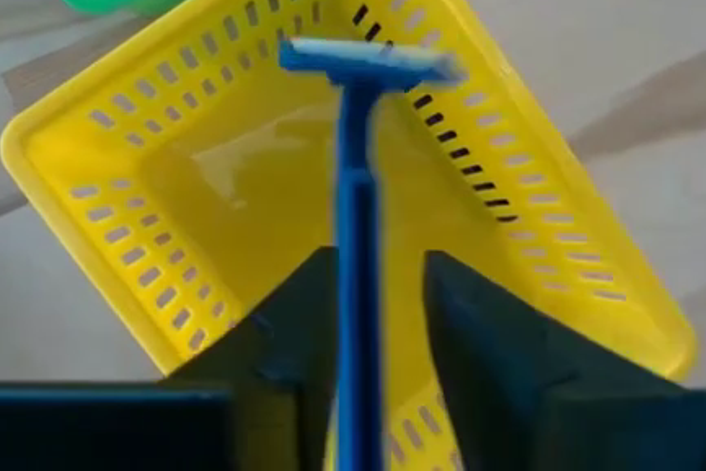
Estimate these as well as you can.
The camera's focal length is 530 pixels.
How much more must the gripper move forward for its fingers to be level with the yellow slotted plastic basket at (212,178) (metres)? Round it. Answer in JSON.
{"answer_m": 0.08}
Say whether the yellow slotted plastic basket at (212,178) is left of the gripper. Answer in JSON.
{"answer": true}
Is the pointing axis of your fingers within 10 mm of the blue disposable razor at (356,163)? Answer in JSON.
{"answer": false}
